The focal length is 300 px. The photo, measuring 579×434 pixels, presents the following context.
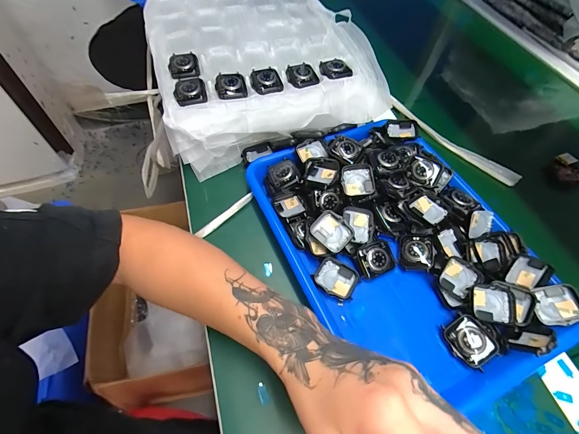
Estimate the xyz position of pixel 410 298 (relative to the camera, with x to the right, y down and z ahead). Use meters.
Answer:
(0.131, 0.088, 0.327)

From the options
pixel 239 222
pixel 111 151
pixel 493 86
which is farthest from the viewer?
pixel 111 151

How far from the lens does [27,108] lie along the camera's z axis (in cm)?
107.3

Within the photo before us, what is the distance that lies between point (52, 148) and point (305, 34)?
3.835 feet

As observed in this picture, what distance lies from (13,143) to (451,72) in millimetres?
1503

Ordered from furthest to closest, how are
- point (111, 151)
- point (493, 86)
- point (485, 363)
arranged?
point (111, 151), point (493, 86), point (485, 363)

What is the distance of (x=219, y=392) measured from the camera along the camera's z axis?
0.275 m

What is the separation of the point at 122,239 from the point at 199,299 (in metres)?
0.110

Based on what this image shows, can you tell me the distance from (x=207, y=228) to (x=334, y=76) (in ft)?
0.841

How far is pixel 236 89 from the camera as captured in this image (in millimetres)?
382

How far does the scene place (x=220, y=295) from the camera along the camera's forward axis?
24.5cm

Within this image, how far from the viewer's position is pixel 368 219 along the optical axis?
35.7cm

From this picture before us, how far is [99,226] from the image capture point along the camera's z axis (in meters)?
0.280

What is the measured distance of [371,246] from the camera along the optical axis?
0.333 metres

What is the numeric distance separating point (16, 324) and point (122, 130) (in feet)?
4.811

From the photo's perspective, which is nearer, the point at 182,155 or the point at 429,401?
the point at 429,401

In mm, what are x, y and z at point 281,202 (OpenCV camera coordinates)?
(-10, -18, 383)

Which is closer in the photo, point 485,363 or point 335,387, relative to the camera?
point 335,387

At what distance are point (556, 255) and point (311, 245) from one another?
0.909 meters

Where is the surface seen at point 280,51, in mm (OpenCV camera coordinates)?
(-14, -239, 434)

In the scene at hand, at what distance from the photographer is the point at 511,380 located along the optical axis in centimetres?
26.4

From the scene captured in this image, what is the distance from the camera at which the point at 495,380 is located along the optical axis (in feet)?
0.871

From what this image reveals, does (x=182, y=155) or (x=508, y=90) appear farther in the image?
(x=508, y=90)
